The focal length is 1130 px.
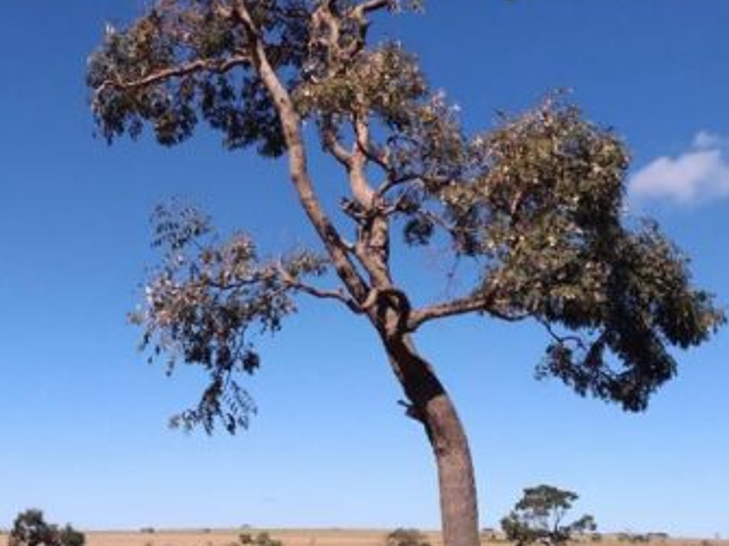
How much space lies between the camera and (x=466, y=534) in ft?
48.3

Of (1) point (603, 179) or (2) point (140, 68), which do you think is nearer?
(1) point (603, 179)

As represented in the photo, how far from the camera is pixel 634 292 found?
15487 millimetres

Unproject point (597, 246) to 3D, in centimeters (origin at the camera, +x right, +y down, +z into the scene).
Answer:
(299, -34, 1486)

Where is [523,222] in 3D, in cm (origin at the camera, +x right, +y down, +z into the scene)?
(203, -65, 1473)

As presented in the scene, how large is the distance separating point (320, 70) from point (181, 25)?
9.33 feet

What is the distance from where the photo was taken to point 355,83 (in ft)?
50.5

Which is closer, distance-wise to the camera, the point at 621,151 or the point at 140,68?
the point at 621,151

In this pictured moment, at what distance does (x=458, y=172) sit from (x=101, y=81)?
680 centimetres

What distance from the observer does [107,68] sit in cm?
1871

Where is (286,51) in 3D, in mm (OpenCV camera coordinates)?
(-1330, -3776, 19033)

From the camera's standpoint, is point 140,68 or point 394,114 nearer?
point 394,114

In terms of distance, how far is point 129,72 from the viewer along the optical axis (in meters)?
18.7

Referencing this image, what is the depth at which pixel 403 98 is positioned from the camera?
1589 cm

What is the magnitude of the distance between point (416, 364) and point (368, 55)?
4.62 meters

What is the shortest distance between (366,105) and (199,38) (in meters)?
4.50

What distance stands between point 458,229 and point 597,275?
7.25ft

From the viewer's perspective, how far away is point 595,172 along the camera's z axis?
47.3ft

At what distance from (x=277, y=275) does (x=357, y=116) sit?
2.55 metres

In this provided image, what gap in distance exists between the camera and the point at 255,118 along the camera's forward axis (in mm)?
19773

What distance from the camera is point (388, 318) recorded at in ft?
50.7
